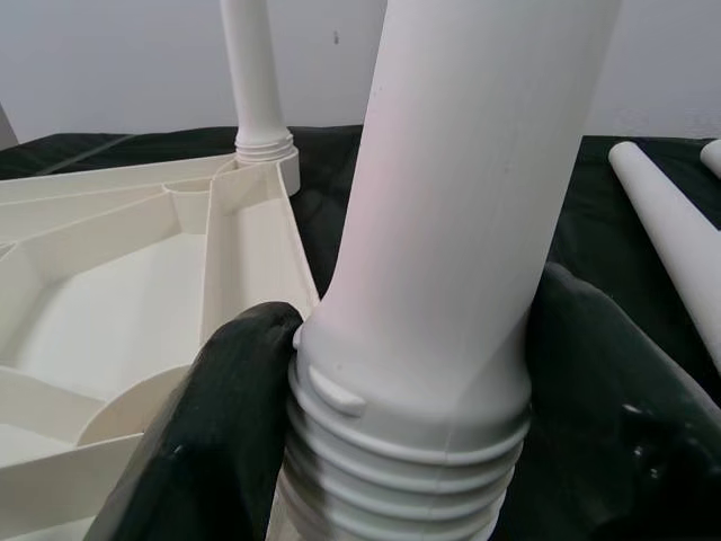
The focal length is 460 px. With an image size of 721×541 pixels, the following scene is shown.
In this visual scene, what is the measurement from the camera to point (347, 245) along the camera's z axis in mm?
79

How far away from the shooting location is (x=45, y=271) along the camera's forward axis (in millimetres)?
312

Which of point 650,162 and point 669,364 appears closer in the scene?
point 669,364

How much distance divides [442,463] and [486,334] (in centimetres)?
2.1

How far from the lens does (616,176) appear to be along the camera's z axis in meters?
0.438

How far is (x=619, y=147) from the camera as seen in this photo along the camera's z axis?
1.472ft

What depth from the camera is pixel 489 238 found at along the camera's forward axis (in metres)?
0.068

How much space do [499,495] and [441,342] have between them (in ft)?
0.105

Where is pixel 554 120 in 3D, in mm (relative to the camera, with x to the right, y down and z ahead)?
(28, -21, 65)

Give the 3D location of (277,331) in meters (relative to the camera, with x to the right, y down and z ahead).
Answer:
(-0.015, 0.012, 0.079)

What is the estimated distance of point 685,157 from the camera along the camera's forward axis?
0.481m

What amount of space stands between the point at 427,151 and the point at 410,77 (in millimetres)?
11

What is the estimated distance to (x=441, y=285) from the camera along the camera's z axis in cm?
6.9

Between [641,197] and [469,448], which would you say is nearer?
[469,448]

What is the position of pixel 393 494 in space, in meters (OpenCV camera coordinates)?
(0.005, 0.036, 0.071)

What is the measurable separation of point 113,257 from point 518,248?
0.345 meters

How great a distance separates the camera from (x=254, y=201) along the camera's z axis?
0.397 meters

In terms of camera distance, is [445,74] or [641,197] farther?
[641,197]

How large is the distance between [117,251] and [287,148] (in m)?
0.163

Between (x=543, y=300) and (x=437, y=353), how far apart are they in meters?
0.021

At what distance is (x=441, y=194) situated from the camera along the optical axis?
6.6 cm
